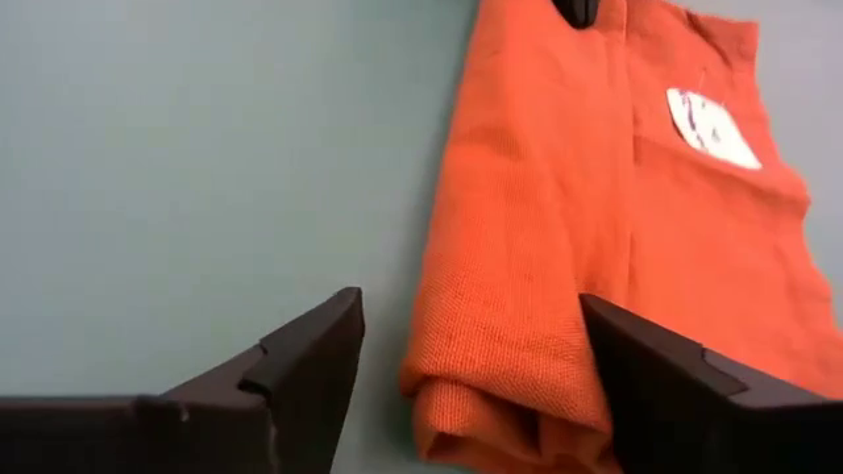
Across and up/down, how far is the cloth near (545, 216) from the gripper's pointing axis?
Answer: right by 2.0 centimeters; up by 2.2 centimeters
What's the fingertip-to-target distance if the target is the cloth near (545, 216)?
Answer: roughly 3.2 centimeters
